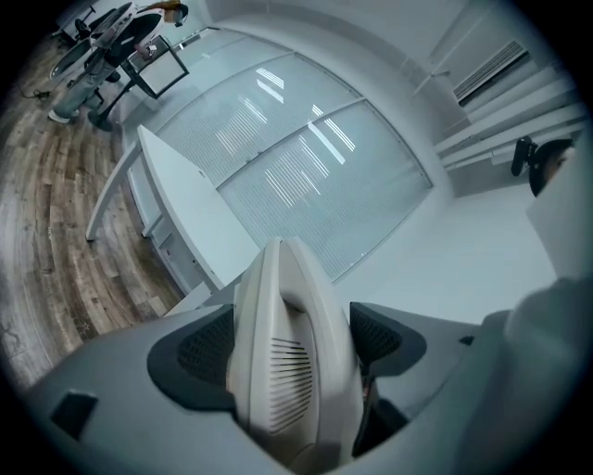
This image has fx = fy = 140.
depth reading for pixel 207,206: 25 in.
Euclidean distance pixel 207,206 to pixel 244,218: 15 in.
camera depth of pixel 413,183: 43 in.
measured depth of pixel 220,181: 37 in.
